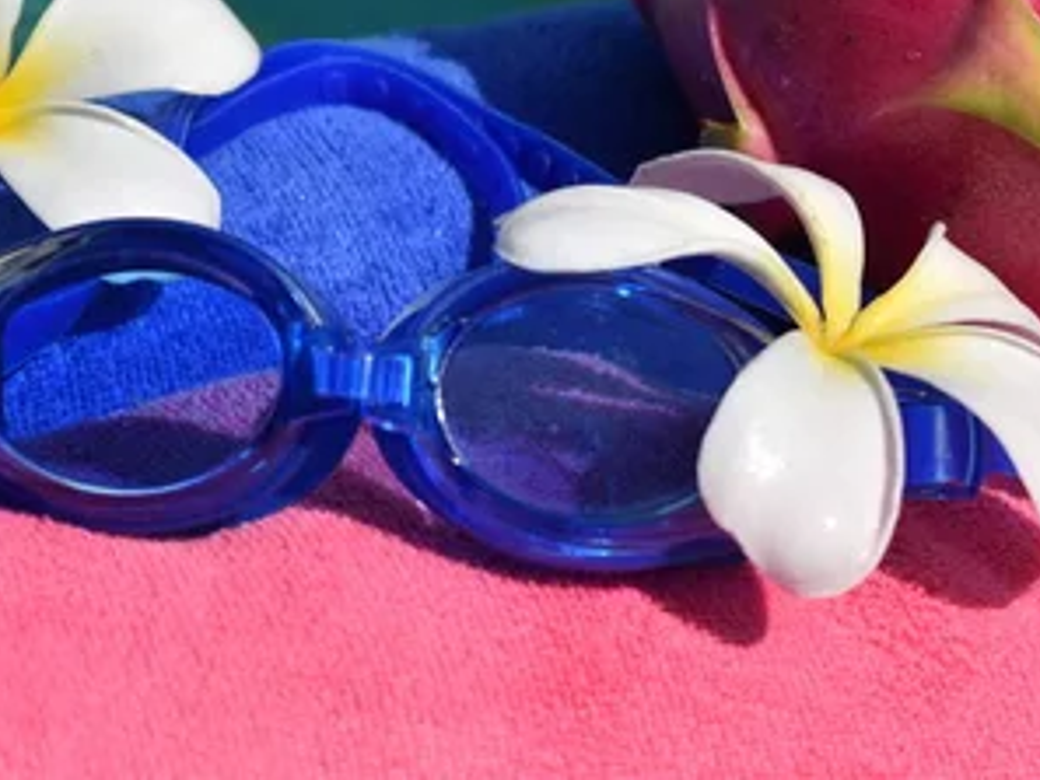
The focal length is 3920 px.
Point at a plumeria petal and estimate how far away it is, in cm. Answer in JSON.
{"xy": [642, 236], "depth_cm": 46.8}
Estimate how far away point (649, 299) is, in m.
0.49
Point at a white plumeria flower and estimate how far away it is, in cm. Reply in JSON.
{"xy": [835, 362], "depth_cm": 46.7}
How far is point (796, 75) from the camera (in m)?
0.52
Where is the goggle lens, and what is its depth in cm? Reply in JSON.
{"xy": [131, 379], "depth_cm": 50.5}
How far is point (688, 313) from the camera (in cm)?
48.9
